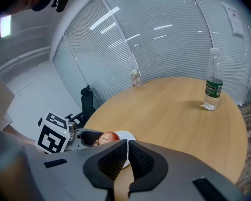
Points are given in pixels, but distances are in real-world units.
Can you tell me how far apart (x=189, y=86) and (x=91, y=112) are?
1.36 m

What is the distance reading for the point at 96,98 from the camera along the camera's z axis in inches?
57.97

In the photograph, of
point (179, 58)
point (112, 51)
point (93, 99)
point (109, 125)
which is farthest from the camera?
point (93, 99)

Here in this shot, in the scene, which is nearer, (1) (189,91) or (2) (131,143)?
(2) (131,143)

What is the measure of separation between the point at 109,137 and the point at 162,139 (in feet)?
0.54

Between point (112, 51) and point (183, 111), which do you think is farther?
point (112, 51)

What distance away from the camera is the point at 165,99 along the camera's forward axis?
0.35 m

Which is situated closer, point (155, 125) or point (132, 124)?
point (155, 125)

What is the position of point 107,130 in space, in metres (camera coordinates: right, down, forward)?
(-0.091, 0.152, 0.324)

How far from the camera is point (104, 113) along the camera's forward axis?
0.51m

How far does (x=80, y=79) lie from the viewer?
134.8cm

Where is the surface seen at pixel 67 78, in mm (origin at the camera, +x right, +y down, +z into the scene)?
(-1577, -618, 1512)

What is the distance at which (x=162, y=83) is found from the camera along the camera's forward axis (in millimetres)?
564

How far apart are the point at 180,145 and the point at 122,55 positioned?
1045 millimetres

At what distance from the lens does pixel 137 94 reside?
575 millimetres

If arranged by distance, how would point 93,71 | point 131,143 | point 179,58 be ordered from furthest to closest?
1. point 93,71
2. point 179,58
3. point 131,143

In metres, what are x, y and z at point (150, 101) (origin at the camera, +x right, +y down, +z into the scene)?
(0.151, 0.003, 0.401)

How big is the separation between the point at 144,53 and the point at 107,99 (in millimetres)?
1041

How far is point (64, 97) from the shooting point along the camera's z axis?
170.3cm

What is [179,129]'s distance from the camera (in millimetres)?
180

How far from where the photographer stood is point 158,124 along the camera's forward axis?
23.6 centimetres

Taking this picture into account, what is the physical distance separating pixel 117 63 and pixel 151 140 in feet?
3.33

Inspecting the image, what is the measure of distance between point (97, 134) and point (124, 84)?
940mm
